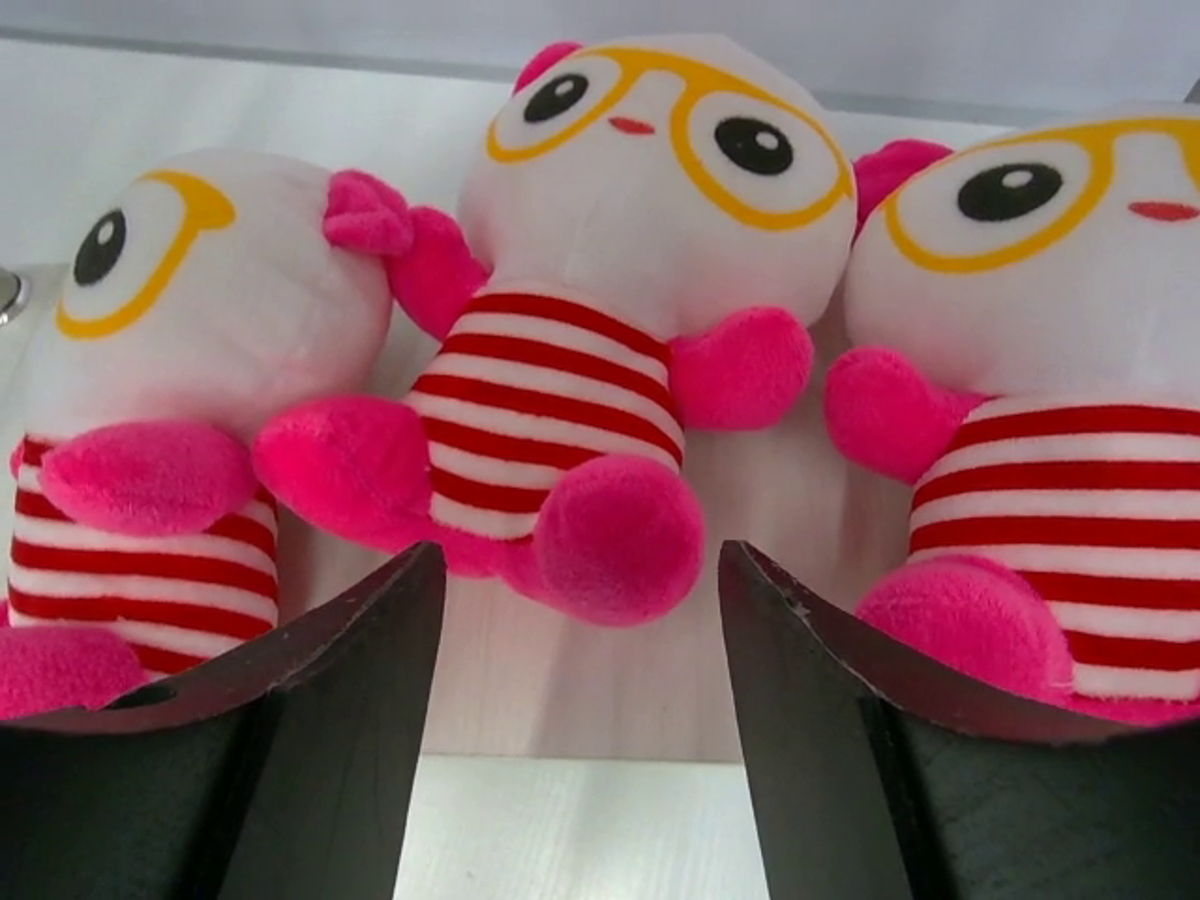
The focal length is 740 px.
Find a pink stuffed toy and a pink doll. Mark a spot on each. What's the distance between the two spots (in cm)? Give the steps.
Pink stuffed toy: at (657, 207), depth ≈ 18.6 cm
Pink doll: at (210, 314), depth ≈ 17.4 cm
Offset across the image ≈ 11.1 cm
Depth offset = 18.6 − 17.4 = 1.2 cm
Straight-line distance = √(offset across the image² + depth offset²) = √(11.1² + 1.2²) = 11.2 cm
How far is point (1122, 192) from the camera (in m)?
0.17
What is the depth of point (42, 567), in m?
0.18
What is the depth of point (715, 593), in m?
0.23
